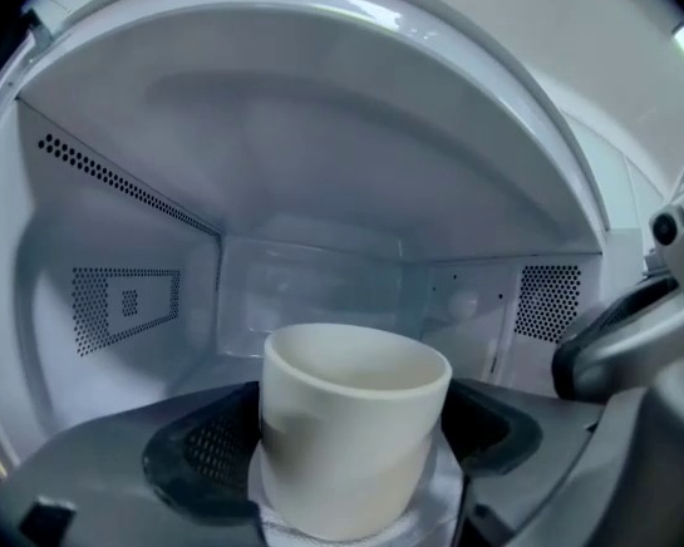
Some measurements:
### Taking 100 millimetres as the threshold, is the point at (329, 269) beyond it from the camera? Write 1 for yes and 0 for no.
1

### Please report the distance between the lens and the point at (245, 325).
273 millimetres

### Find the depth of the point at (247, 326).
275 millimetres

### Check: the point at (284, 299) nearer than 100 millimetres to camera? Write 1 for yes and 0 for no.
0

### Please report the distance between the lens and the point at (374, 281).
306 millimetres

### Estimate depth: the point at (314, 286).
294 millimetres

